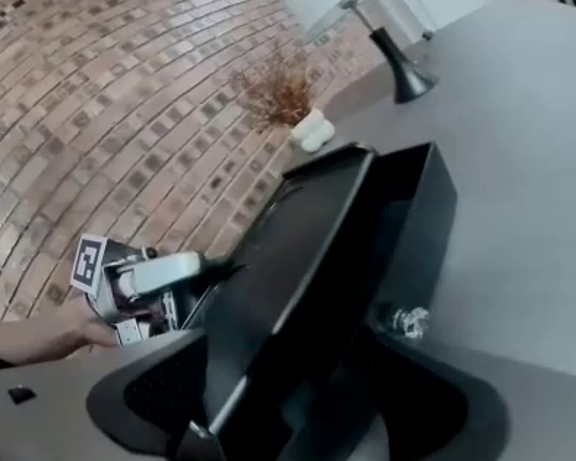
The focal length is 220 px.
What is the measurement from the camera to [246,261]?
0.744 ft

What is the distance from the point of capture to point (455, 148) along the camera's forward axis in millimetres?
200

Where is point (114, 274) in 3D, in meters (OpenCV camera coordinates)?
(-0.185, 0.047, 0.196)

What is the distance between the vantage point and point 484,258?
123mm

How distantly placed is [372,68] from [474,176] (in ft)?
5.625

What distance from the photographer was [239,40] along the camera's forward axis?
0.739m

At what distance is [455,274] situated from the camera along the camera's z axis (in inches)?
5.28

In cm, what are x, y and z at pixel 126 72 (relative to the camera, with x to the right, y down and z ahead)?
(-49.8, -49.0, 49.9)

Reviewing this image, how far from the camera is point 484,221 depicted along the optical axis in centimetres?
13.6

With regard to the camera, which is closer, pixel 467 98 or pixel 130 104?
pixel 467 98

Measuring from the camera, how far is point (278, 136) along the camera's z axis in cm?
80.7

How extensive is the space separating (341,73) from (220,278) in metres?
1.353

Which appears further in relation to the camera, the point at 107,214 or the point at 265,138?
the point at 265,138

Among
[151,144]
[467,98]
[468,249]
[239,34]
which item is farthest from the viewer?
[239,34]

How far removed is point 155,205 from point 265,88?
0.414m

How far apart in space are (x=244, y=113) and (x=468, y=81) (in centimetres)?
68.2

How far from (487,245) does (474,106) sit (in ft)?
0.684

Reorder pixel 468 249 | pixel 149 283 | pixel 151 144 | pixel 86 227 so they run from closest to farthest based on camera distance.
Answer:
pixel 468 249, pixel 149 283, pixel 86 227, pixel 151 144

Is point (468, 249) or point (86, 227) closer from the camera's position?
point (468, 249)

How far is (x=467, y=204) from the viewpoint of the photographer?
0.156 meters

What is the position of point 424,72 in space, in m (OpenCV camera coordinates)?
(0.249, -0.285, 0.311)

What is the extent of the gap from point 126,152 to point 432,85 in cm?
72.8

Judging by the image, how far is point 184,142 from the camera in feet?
1.984
